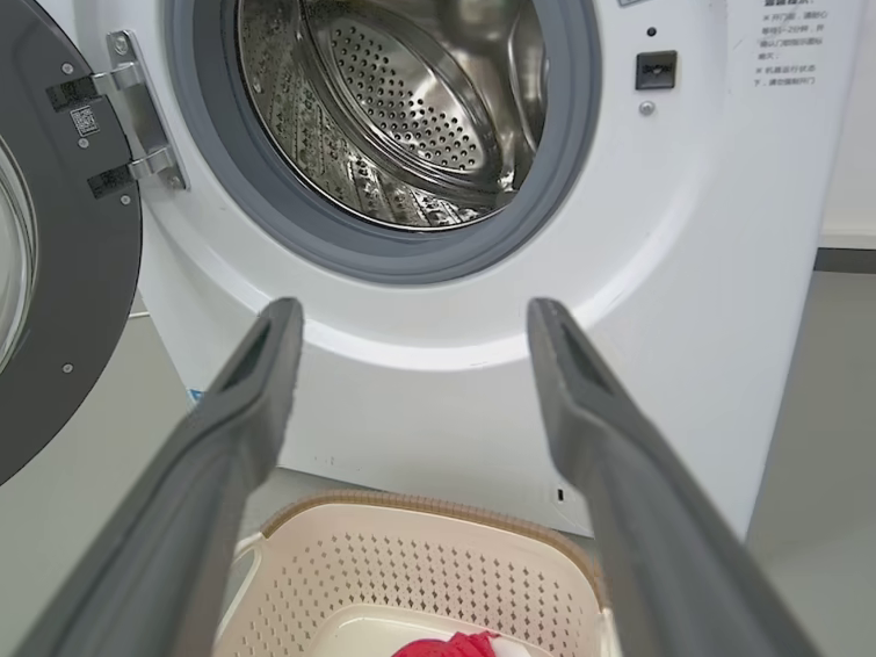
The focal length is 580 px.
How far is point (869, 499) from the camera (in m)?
0.597
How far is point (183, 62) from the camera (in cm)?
46.8
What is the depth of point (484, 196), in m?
0.820
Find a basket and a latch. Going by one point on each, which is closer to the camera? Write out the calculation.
Basket: pixel (385, 571), depth ≈ 55.9 cm
Latch: pixel (122, 84), depth ≈ 47.9 cm
Comparison: 47.9 < 55.9
Answer: latch
